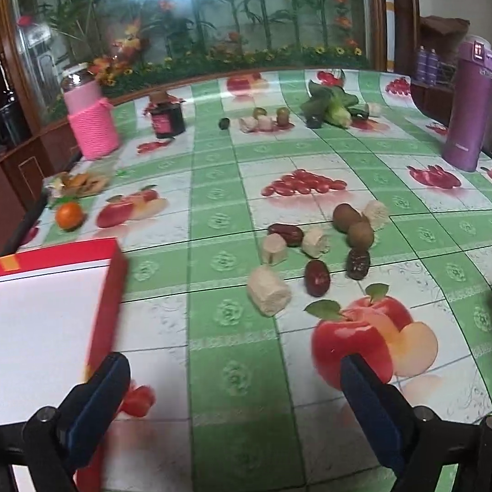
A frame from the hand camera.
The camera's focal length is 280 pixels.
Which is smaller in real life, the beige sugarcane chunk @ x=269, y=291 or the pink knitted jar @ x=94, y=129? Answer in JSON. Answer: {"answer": "beige sugarcane chunk"}
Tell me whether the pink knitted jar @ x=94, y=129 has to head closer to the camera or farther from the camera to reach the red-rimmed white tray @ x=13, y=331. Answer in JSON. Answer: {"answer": "closer"}
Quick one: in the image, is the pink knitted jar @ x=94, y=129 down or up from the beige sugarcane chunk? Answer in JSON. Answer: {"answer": "up"}
